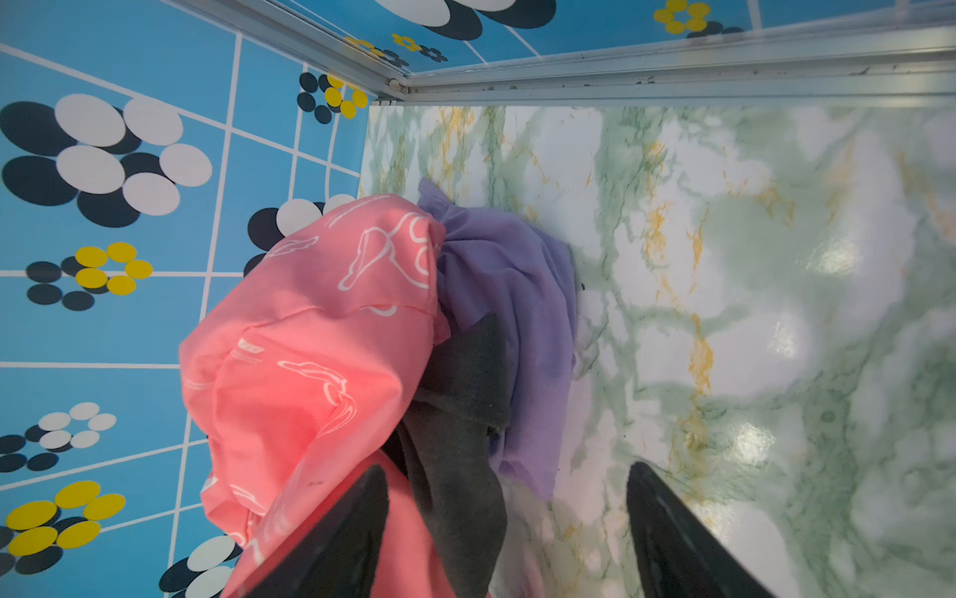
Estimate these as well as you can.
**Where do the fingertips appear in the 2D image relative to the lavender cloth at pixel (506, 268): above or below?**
below

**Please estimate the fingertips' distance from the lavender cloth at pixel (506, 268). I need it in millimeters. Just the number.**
139

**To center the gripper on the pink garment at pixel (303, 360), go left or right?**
left

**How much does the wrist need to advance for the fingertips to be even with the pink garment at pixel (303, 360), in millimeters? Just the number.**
57

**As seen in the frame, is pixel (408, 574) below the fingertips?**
yes

